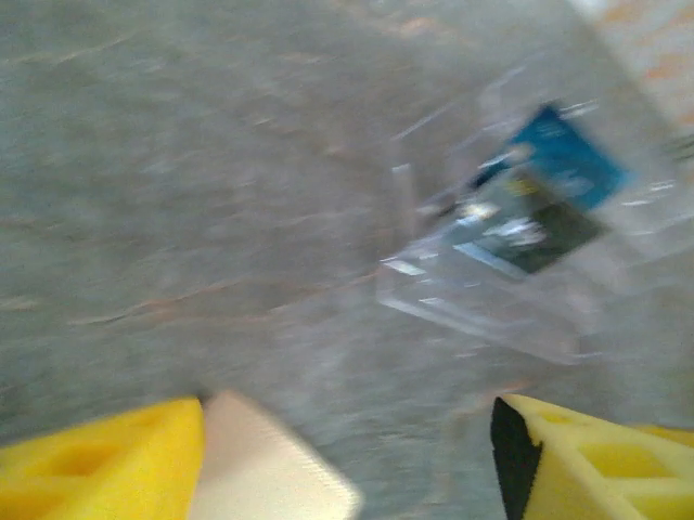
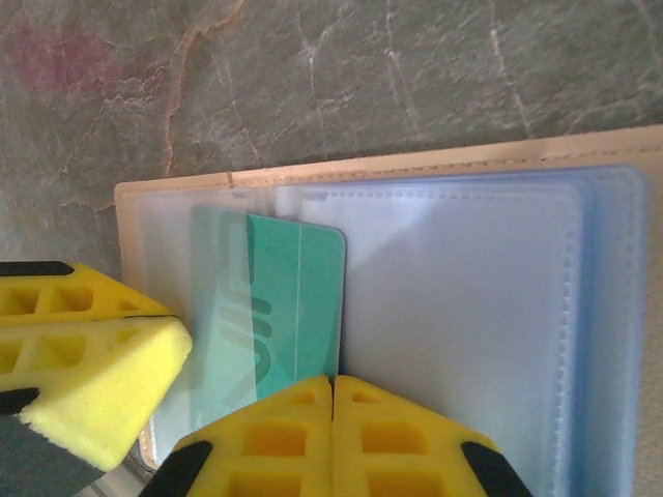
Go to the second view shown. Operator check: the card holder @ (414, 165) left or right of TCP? right
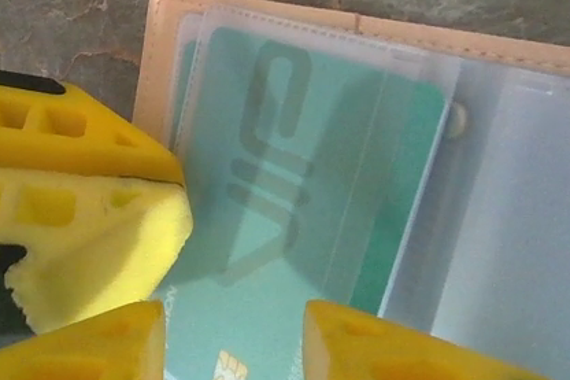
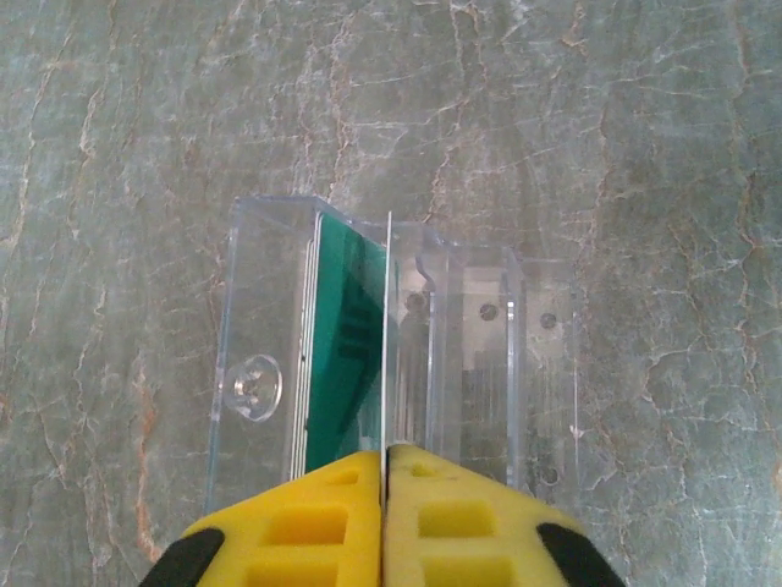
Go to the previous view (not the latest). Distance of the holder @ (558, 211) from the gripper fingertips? approximately 5.7 cm
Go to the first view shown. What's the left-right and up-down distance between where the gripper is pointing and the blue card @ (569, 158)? right 10.9 cm, up 2.7 cm
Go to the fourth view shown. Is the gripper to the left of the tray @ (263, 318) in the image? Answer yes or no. no
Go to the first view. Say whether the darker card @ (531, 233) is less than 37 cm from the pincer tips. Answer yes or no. yes
